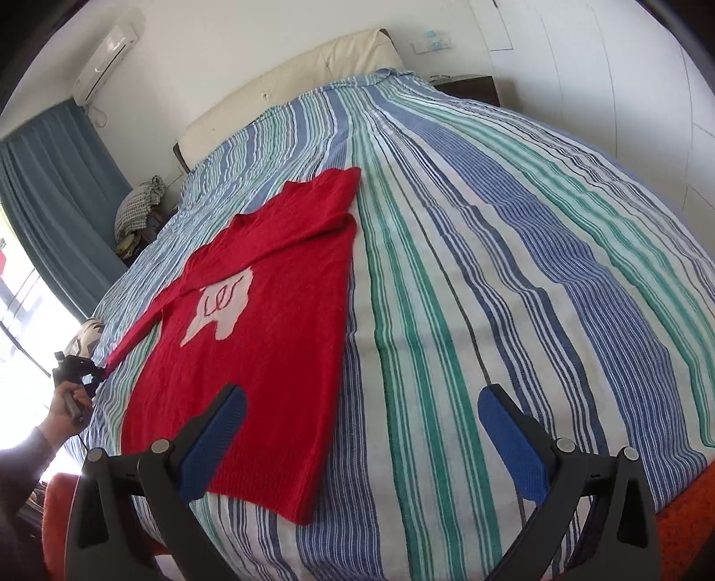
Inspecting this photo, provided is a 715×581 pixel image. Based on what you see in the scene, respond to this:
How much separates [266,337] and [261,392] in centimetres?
5.4

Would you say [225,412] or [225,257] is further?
[225,257]

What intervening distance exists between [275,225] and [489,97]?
5.071 feet

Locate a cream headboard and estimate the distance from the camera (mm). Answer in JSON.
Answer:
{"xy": [291, 85], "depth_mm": 1193}

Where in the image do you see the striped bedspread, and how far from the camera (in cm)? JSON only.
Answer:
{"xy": [491, 267], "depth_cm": 19.4}

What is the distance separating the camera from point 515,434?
2.79 inches

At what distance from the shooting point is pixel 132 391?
28.7 centimetres

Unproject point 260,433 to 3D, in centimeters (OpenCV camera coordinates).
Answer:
(-7.3, 9.2, 17.3)

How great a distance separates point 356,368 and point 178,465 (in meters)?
0.141

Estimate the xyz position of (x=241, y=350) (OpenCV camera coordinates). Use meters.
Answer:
(-0.112, 0.041, 0.237)

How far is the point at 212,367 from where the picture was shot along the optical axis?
238 millimetres

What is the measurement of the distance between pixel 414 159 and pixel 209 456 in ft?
1.387

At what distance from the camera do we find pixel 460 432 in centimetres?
13.2

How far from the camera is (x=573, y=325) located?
138 millimetres

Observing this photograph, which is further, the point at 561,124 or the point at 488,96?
the point at 488,96

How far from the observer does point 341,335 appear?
0.662ft

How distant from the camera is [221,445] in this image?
0.256 ft

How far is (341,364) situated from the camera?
0.190 metres

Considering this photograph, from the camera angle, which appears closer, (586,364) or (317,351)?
(586,364)

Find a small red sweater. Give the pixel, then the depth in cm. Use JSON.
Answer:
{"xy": [277, 286], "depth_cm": 28.2}
